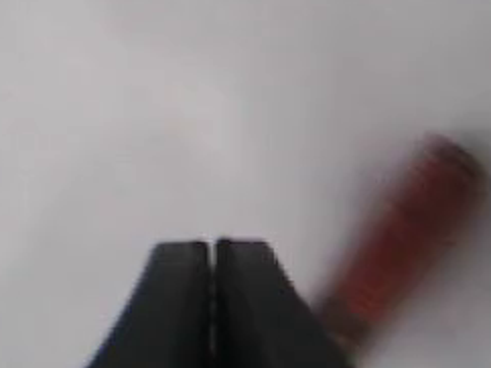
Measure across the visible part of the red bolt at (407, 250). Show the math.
Physical size ≈ 1.1 cm
Edge pixels: (369, 218), (433, 272)
Size in the image = √((433 − 369)² + (272 − 218)²) = 84 px
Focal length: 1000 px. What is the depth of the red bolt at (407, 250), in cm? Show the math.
Depth = focal length × physical size ÷ size in the image = 1000 × 1.1 ÷ 84 = 13.1 cm
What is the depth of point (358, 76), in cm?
14.6
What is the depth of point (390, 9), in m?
0.143
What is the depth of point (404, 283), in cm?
13.7
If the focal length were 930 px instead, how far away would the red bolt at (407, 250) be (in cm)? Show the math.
Depth = focal length × physical size ÷ size in the image = 930 × 1.1 ÷ 84 = 12.2 cm
